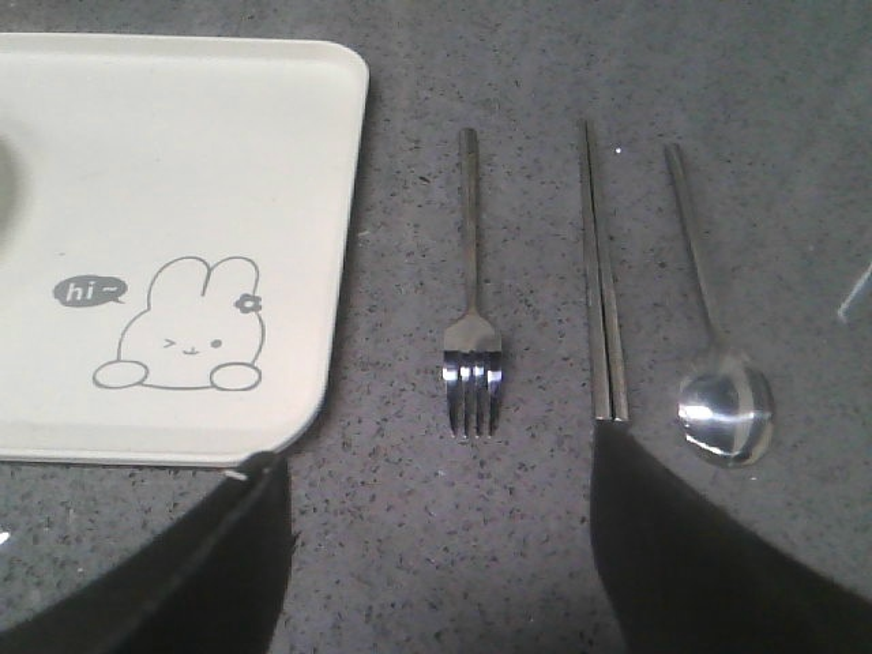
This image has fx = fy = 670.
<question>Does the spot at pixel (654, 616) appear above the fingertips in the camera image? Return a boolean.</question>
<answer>false</answer>
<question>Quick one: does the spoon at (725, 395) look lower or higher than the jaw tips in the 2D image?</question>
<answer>higher</answer>
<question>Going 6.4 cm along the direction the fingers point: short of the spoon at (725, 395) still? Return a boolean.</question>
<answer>true</answer>
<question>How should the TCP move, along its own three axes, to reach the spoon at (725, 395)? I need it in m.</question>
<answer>right: 0.115 m, down: 0.057 m, forward: 0.147 m</answer>
